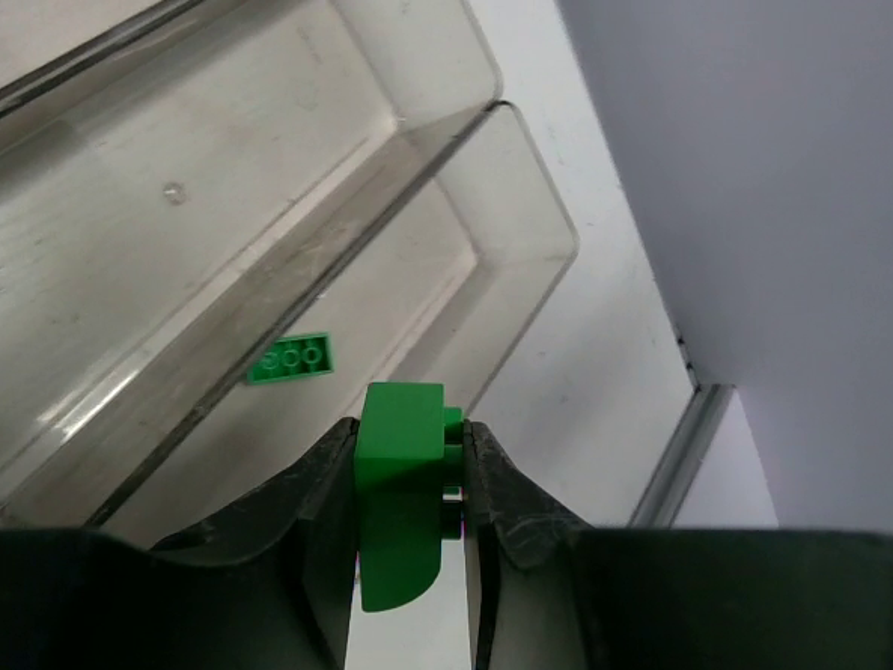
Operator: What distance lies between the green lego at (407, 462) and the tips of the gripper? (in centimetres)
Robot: 2.6 cm
